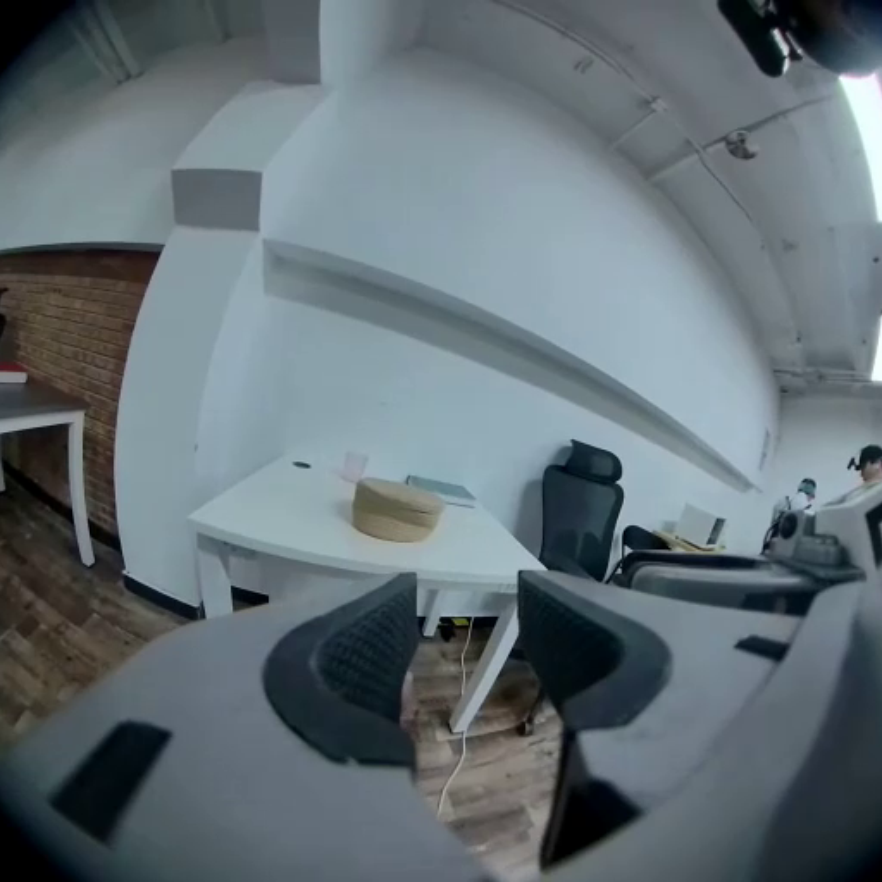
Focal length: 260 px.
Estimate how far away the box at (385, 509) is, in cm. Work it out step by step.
Real size ~ 20.2 cm
Endpoints: (351, 504), (438, 519)
Apparent size = sqrt((438 - 351)**2 + (519 - 504)**2) = 88 px
Distance from the camera = focal length * real size / apparent size = 260 * 20.2 / 88 = 59.7 cm
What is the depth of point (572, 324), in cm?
102.1
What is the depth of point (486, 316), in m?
0.943
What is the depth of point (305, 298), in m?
0.828
